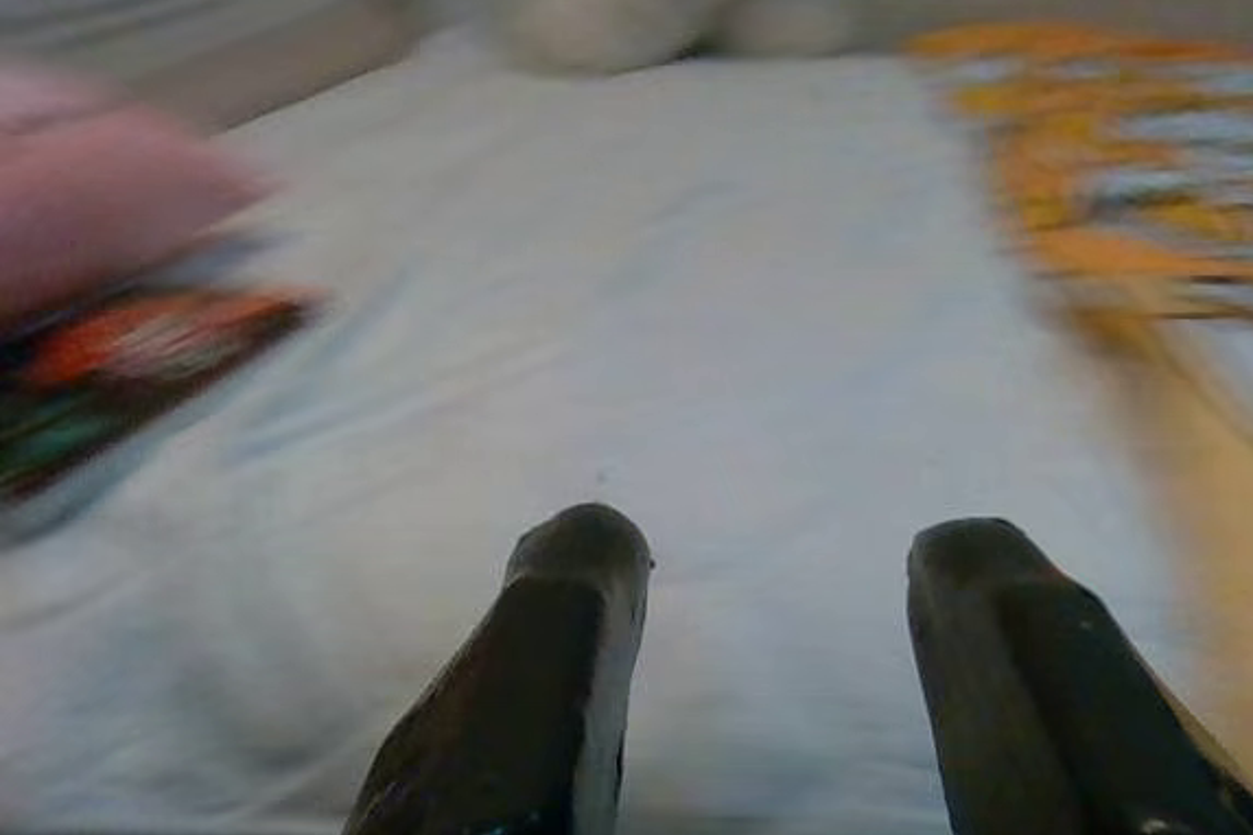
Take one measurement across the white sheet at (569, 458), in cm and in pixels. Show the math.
Real span ≈ 46.9 cm
Endpoints: (174, 423), (1161, 511)
Apparent span = √((1161 - 174)² + (511 - 423)²) = 991 px
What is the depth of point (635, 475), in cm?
41.6
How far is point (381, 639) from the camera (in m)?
0.363
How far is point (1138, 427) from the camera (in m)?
0.435
